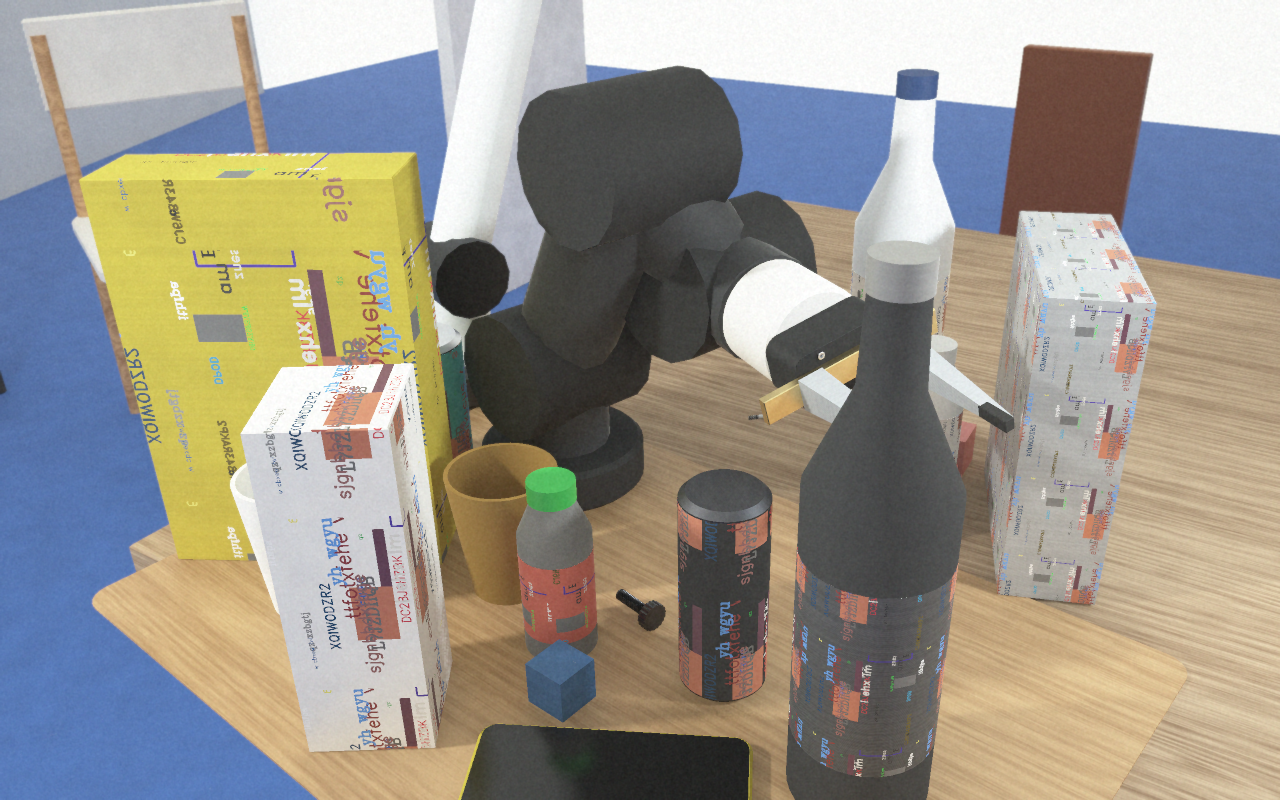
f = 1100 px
Prompt: How far is the bottle located at (556, 564) from where the picture was taken?
Options: 443 mm | 964 mm | 654 mm
Response: 654 mm

Prompt: From where the camera sits, does the cup located at (492, 517) lie nearer than the box located at (353, 553)?
Options: No | Yes
Response: No

Prompt: How far from the camera would you say the spot at (778, 663) is?
Options: 683 mm | 332 mm
Response: 683 mm

